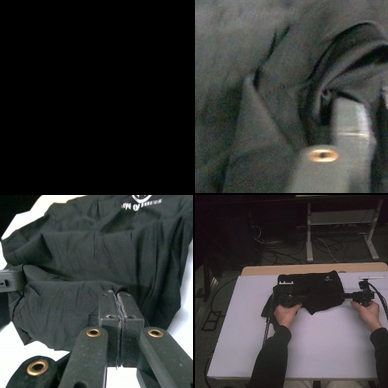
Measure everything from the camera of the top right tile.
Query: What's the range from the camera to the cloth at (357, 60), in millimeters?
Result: 108 mm
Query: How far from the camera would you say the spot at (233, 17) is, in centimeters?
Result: 14.3 cm
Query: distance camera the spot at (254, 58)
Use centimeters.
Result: 11.9 cm
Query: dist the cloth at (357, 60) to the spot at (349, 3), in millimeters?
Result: 44 mm
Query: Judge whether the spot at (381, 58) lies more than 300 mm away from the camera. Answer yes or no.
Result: No
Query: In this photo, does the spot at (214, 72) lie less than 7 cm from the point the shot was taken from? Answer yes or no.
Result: No
